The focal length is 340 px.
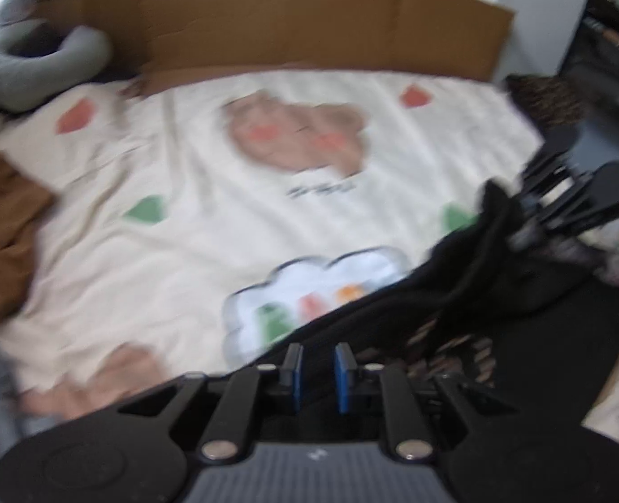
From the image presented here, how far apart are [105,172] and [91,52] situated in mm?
287

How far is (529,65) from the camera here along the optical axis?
0.55 m

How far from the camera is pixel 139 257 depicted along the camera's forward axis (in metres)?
0.30

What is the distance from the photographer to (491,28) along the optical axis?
0.47m

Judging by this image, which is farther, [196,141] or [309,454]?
[196,141]

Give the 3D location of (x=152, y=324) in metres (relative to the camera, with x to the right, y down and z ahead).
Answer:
(-0.139, 0.062, 0.263)

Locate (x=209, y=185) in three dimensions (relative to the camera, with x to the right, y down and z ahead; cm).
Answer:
(-11.3, -7.6, 36.0)

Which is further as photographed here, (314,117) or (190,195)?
(314,117)

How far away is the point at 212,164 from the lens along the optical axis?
1.246ft

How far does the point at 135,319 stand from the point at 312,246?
0.595 feet

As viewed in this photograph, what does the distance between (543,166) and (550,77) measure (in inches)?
21.51

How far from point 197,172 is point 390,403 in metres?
0.36

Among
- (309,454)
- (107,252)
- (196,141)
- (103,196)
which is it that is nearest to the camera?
(309,454)

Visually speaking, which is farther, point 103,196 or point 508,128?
point 508,128

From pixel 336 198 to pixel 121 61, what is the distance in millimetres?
608

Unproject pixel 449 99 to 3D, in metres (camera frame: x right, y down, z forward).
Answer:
(0.253, -0.285, 0.525)

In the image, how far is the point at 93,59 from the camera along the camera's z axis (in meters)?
0.42

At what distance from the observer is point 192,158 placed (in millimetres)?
382

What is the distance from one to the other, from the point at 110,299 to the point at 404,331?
263mm

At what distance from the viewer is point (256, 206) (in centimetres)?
34.6

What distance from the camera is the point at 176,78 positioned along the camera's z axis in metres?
0.57

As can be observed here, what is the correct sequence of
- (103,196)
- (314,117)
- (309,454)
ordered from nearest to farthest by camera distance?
(309,454) < (103,196) < (314,117)

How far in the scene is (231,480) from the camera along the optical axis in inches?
1.85
